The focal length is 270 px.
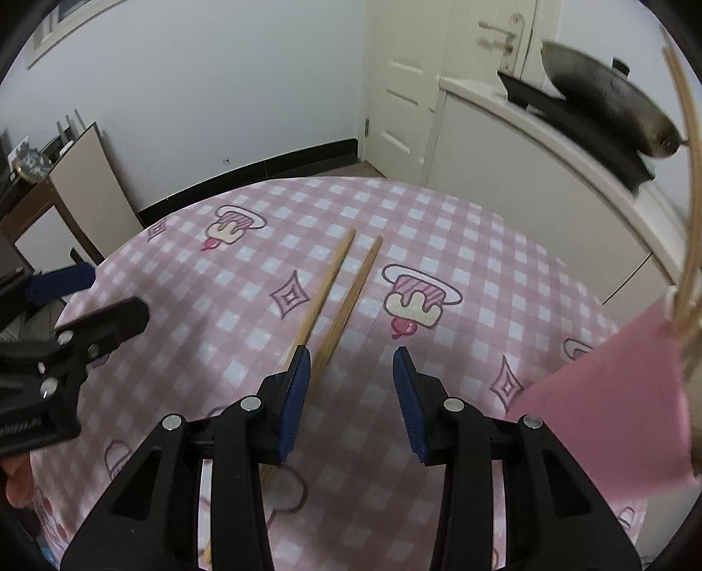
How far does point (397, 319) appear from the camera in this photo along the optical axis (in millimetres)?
157

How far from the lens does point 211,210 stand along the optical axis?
0.212 meters

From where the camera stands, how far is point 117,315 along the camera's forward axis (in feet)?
0.275

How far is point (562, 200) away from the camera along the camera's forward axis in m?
0.254

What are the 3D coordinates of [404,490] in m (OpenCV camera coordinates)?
(0.026, 0.099, 0.102)

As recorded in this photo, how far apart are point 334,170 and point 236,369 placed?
1536 millimetres

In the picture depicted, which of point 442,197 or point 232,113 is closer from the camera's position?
point 442,197

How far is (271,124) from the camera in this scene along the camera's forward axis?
1206 millimetres

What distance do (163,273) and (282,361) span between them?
12.1 centimetres

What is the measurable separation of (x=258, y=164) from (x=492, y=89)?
1302mm

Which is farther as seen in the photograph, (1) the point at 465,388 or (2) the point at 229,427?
(1) the point at 465,388

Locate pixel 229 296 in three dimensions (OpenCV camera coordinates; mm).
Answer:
(-77, 7, 162)

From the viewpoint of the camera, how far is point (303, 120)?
127.0cm

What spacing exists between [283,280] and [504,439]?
150 millimetres

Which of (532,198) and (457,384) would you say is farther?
(532,198)

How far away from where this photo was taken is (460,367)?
0.140 metres

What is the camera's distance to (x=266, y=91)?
3.412 feet
